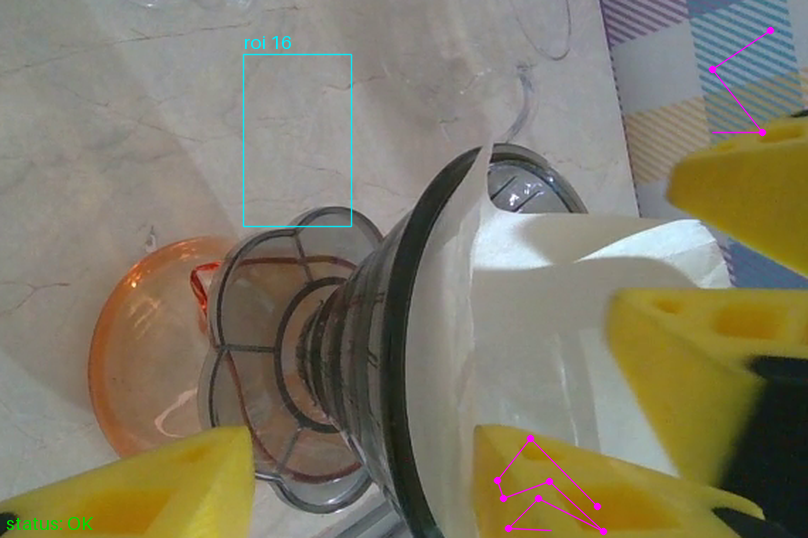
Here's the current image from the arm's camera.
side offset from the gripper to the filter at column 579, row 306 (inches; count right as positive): 1.9
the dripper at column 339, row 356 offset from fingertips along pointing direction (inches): 1.5
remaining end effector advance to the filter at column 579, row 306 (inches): 1.4
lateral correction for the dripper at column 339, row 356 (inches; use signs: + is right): -0.2
